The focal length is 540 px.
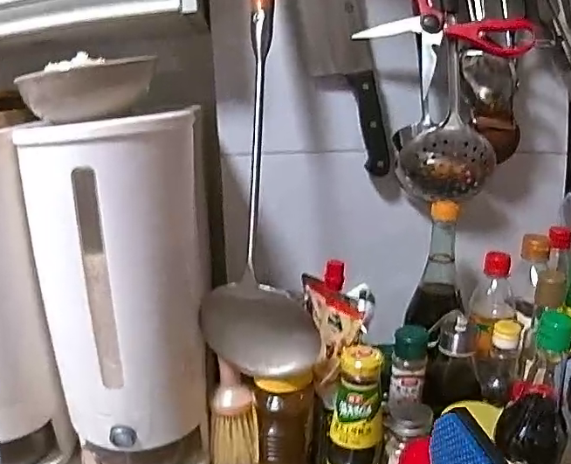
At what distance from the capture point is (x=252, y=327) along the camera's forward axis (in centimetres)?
48.5

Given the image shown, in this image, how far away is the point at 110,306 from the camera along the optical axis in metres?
0.440

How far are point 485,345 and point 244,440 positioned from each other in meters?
0.281

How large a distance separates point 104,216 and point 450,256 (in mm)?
360

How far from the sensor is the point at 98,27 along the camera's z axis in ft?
1.675

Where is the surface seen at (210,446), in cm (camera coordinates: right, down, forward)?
(-8.0, 24.3, 56.9)

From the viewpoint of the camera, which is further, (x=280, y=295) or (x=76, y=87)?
(x=280, y=295)

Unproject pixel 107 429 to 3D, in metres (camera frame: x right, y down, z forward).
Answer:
(-0.170, 0.192, 0.476)

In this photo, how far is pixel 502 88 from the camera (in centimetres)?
54.2

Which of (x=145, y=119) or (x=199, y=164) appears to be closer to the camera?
(x=145, y=119)

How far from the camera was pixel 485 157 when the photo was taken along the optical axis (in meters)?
0.559

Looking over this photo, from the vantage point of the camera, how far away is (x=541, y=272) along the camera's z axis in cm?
53.4

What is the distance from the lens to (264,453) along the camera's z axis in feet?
1.736

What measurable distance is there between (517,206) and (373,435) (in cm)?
35.6

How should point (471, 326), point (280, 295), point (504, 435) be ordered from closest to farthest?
1. point (504, 435)
2. point (280, 295)
3. point (471, 326)

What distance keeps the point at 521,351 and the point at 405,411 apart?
0.508ft

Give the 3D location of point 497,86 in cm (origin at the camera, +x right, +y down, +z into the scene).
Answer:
(23.5, -15.9, 54.4)

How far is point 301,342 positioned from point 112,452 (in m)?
0.232

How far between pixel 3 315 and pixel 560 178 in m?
0.672

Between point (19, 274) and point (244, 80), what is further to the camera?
point (244, 80)

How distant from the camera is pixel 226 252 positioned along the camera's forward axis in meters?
0.621

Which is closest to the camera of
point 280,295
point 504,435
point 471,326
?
point 504,435

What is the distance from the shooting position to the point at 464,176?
0.572m
